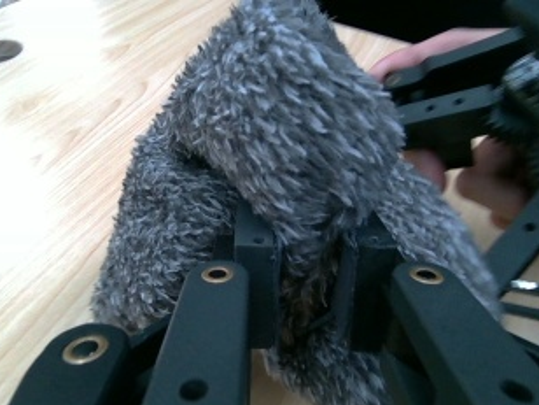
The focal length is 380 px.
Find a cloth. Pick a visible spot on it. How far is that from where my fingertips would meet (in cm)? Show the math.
Where the fingertips would meet: at (294, 217), depth ≈ 11.2 cm
Cloth: at (284, 158), depth ≈ 8.6 cm
Ahead = object depth − fingertip depth = 8.6 − 11.2 = -2.6 cm
Right of the fingertips ≈ -0.4 cm
Down from the fingertips ≈ -1.4 cm
Distance = √(ahead² + right² + down²) = √((-2.6)² + (-0.4)² + (-1.4)²) = 3.0 cm
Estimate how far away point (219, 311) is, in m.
0.064
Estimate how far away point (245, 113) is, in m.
0.089
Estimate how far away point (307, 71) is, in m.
0.086
